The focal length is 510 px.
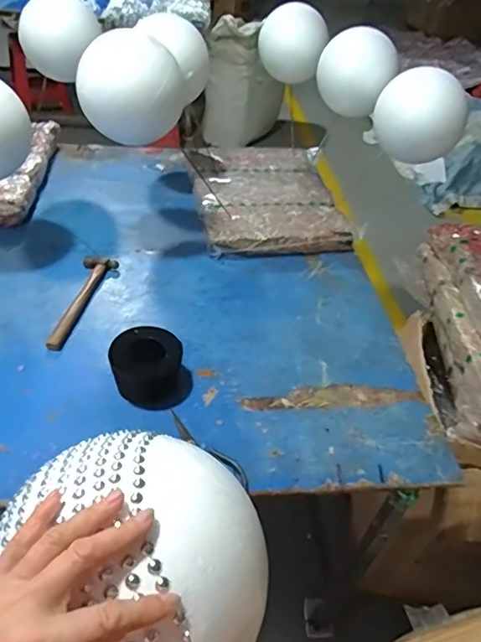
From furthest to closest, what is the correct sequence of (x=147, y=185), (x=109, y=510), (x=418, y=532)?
1. (x=147, y=185)
2. (x=418, y=532)
3. (x=109, y=510)

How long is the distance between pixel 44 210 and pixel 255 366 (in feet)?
2.381

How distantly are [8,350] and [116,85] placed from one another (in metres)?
0.525

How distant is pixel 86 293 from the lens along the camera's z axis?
41.48 inches

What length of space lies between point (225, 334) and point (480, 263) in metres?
0.536

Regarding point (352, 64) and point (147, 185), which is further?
point (147, 185)

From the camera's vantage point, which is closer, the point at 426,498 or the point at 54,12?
the point at 426,498

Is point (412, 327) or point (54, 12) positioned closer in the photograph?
point (412, 327)

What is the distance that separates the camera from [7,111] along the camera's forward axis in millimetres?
903

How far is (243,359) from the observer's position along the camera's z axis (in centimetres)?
94.5

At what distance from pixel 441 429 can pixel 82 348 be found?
0.647 m

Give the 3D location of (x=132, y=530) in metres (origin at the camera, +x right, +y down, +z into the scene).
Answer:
(-0.061, 0.118, 0.288)

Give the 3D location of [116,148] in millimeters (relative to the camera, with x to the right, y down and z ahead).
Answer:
(-411, -569, 1685)

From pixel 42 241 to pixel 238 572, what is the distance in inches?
40.97

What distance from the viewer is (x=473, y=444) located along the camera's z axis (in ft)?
2.947

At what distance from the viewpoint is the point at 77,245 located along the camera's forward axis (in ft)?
3.888

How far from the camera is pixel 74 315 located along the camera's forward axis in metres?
0.996

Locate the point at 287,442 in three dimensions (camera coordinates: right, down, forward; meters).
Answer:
(0.075, 0.194, 0.809)

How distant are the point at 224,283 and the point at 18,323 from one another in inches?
16.88

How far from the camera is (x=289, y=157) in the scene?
1.579 metres

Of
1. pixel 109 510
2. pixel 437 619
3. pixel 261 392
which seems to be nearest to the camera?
pixel 109 510

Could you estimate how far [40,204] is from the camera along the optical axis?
1.304 metres

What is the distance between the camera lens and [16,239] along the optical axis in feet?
3.906
